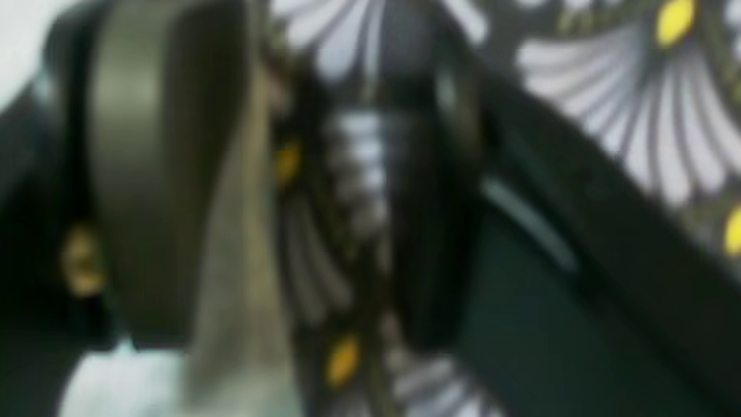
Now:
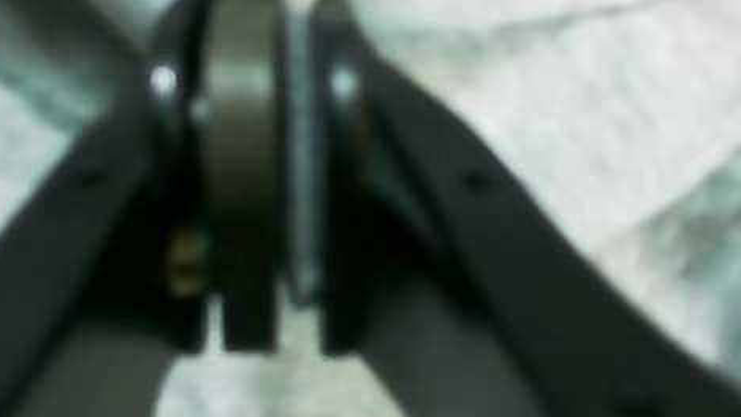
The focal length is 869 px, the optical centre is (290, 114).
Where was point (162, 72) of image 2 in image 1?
moved
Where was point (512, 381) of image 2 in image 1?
on the gripper
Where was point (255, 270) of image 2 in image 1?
on the gripper
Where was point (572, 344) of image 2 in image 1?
on the gripper
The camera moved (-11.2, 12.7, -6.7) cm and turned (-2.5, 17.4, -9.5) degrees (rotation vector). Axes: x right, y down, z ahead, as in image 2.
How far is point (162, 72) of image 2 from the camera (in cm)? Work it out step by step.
Match in image 1: it moved, so can't triangulate
Depth ≈ 9.4 cm
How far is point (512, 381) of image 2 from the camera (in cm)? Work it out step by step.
Match in image 1: it moves with the camera, so can't triangulate
Depth ≈ 6.4 cm
